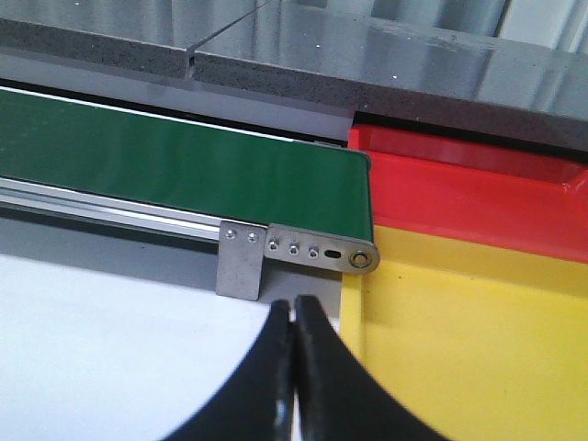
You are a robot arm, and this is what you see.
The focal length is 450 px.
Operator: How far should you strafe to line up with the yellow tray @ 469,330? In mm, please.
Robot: right by 134
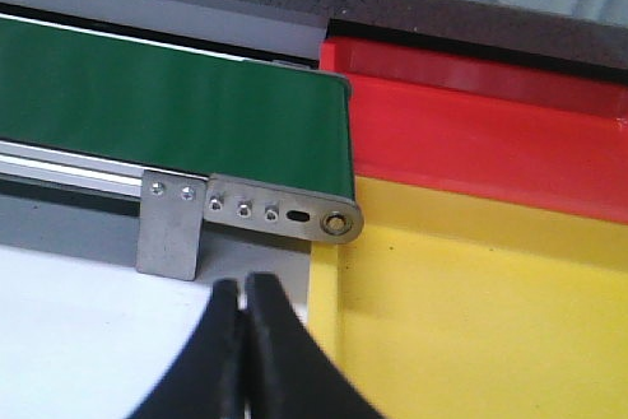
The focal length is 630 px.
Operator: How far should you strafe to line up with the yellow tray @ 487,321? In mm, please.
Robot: right by 134
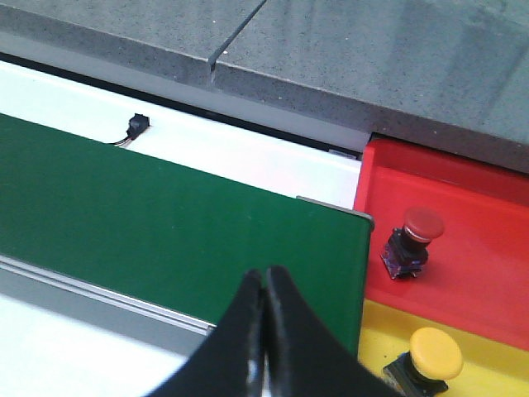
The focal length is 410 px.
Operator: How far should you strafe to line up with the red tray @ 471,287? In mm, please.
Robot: right by 215
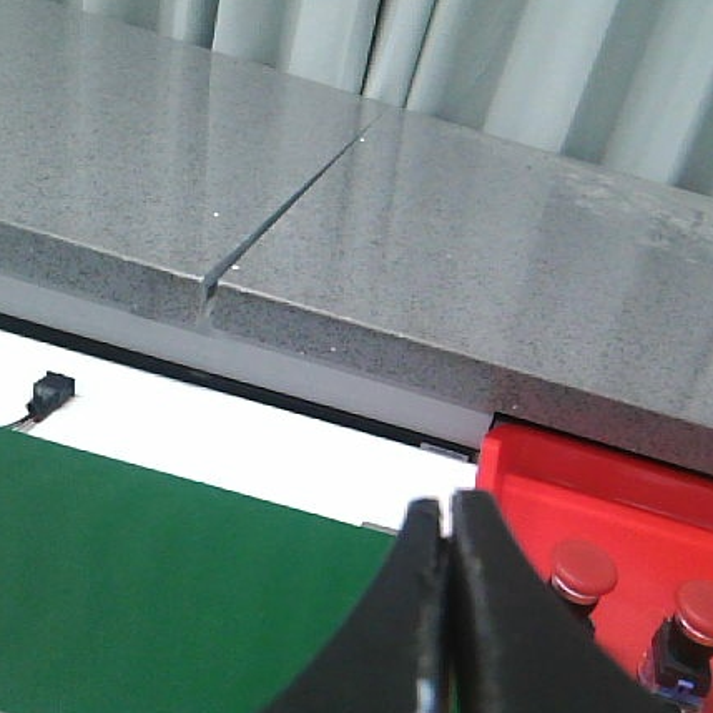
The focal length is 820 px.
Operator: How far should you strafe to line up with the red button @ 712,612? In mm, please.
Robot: right by 135
